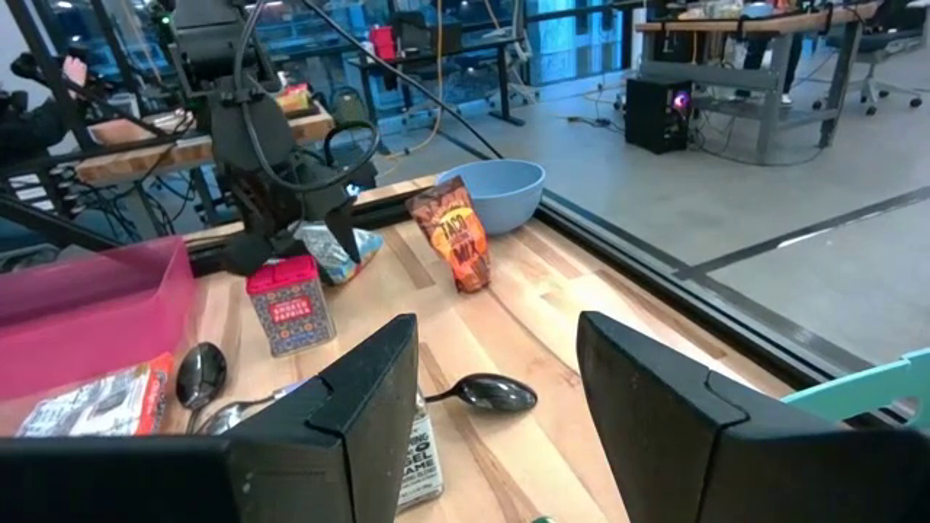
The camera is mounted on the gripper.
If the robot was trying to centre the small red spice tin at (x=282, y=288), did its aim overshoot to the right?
Yes.
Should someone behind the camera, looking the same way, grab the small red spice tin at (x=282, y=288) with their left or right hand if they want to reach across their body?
Right.
